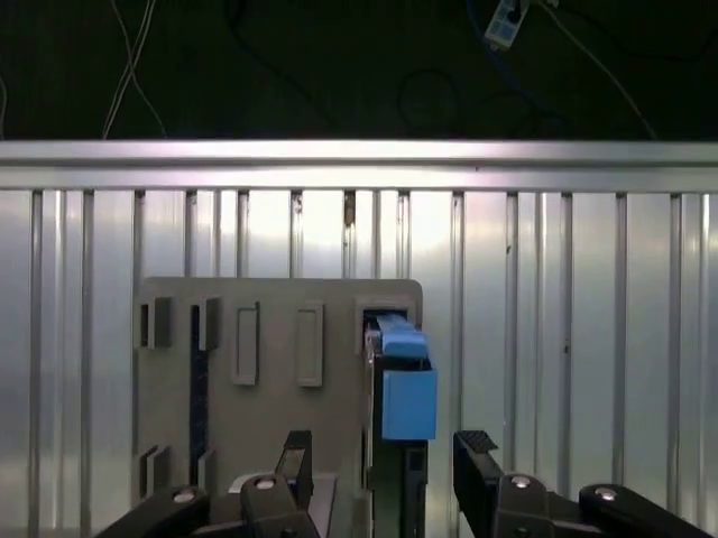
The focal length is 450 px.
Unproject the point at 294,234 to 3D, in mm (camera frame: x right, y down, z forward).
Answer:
(-46, -29, 334)

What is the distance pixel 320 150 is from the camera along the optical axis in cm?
33.0

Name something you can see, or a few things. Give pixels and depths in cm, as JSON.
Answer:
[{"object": "ribbed metal table", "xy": [561, 335], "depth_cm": 32.7}, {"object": "grey holder", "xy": [276, 415], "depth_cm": 32.1}, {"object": "disk", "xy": [403, 381], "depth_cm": 16.9}]

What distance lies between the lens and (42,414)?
33.5 centimetres

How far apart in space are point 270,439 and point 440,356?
0.137 metres

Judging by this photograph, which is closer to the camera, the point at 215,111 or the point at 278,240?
the point at 278,240

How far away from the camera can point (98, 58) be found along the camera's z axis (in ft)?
3.929

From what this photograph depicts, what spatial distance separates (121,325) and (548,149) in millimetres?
343

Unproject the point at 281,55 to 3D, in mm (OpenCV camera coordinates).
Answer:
(-200, -581, 1176)

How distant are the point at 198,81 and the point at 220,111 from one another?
0.339 ft

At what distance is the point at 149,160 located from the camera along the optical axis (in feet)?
1.099

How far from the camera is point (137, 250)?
1.106 feet

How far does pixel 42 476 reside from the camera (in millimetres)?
335

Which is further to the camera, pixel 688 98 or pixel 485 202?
pixel 688 98

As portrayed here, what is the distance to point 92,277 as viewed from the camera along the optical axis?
0.336 meters

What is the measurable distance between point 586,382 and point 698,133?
118.5 centimetres

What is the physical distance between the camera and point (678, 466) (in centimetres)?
32.1
